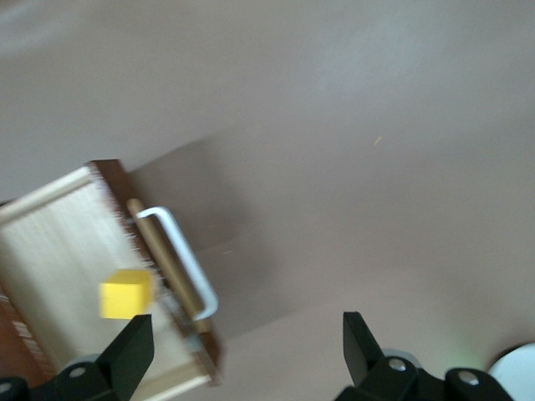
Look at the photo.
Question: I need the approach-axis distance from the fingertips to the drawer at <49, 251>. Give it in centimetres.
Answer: Along the gripper's pointing direction, the drawer at <49, 251> lies ahead of the fingertips by 29.1 centimetres.

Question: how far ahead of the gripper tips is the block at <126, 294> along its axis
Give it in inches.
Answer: The approach depth from the fingertips to the block at <126, 294> is about 9.8 inches.

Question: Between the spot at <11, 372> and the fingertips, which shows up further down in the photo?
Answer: In the photo, the spot at <11, 372> appears further down.

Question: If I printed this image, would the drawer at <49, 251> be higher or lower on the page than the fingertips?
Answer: In the image, the drawer at <49, 251> appears higher than the fingertips.

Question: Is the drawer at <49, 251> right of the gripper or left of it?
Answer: The side of the gripper that the drawer at <49, 251> is on is the left.

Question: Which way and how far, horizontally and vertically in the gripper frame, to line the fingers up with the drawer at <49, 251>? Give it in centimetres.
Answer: To center the drawer at <49, 251> on the tool axis, the gripper moves 29.9 centimetres to the left and 4.4 centimetres down.

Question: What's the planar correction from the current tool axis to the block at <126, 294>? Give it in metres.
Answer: To center the block at <126, 294> on the tool axis, the gripper moves 0.174 metres to the left and 0.091 metres down.

